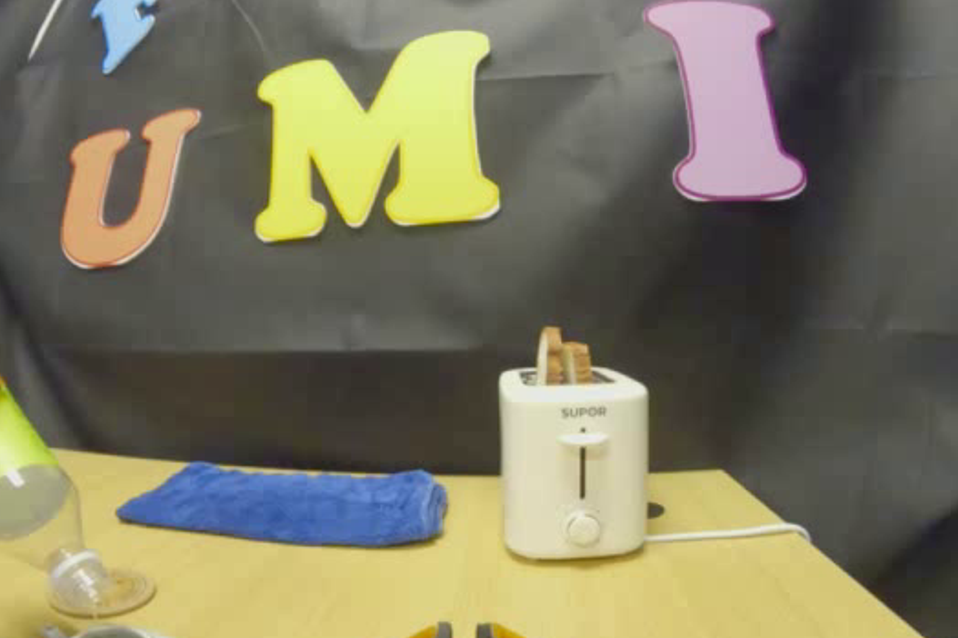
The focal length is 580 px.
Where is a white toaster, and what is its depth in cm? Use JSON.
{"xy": [569, 425], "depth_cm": 45.6}
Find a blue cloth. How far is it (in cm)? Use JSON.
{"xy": [269, 507], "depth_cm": 57.6}
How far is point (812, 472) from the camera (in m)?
0.61
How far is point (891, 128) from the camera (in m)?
0.51
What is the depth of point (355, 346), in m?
0.73
